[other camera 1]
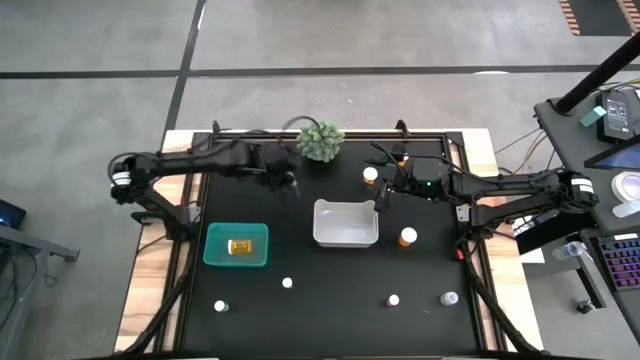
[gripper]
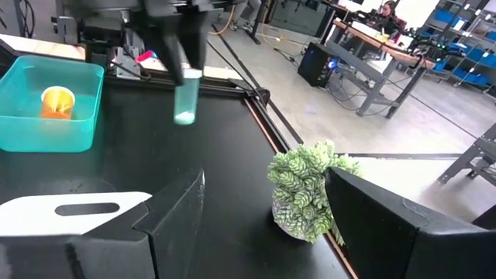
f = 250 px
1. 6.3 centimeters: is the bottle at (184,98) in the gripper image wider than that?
No.
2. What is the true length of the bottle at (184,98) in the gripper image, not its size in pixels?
I make the bottle at (184,98) in the gripper image about 6.5 centimeters.
